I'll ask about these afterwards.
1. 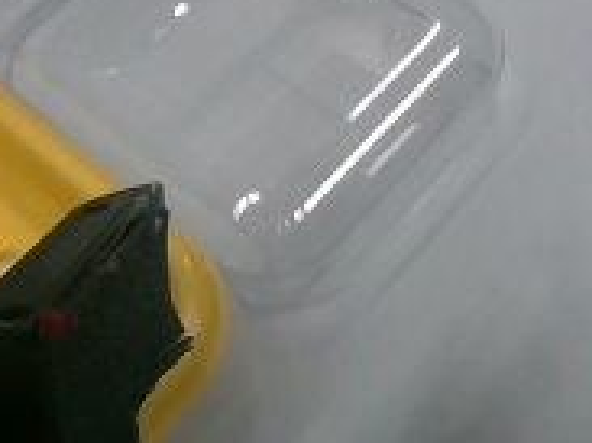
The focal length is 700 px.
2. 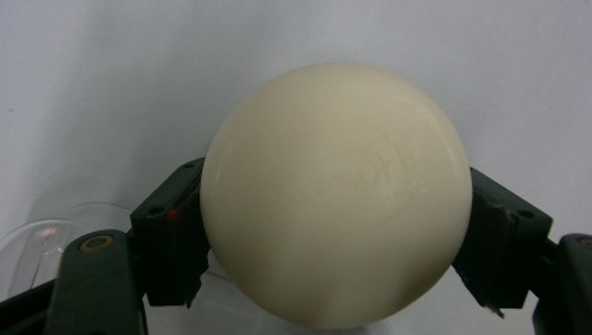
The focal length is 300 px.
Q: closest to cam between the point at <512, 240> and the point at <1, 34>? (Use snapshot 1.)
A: The point at <512, 240>
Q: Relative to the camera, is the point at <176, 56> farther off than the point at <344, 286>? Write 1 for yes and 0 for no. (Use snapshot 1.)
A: 1
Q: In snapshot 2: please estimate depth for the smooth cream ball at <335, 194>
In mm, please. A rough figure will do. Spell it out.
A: Sixty-eight millimetres
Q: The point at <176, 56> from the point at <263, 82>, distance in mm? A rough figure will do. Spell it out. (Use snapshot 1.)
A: Thirty millimetres
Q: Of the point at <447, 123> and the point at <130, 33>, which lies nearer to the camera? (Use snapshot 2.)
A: The point at <447, 123>
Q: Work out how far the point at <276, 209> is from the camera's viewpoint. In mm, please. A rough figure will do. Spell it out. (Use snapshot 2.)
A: Seventy millimetres
